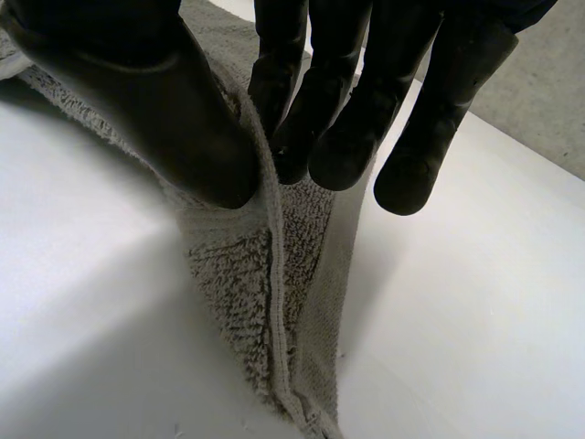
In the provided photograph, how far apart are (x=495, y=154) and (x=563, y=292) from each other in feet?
0.721

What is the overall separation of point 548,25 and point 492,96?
0.106 meters

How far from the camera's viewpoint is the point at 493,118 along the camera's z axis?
55.6cm

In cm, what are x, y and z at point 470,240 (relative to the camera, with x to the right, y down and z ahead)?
(16.6, 2.2, 32.9)

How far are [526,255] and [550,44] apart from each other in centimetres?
33.4

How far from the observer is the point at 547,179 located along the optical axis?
1.572 feet

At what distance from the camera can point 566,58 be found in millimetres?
484

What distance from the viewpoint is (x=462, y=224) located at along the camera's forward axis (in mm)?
345

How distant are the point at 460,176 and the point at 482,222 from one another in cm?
7.2

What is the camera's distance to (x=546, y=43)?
49.0 centimetres

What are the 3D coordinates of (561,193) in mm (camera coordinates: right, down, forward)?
(355, -30, 465)

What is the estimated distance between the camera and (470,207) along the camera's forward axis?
0.374 m

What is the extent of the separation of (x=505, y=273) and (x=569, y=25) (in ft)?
1.266

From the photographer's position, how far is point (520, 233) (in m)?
0.370

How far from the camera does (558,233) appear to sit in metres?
0.395

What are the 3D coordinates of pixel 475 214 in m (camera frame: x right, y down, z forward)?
(0.191, -0.002, 0.367)

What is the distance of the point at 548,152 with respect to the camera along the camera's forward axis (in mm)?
531

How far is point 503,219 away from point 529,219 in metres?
0.044
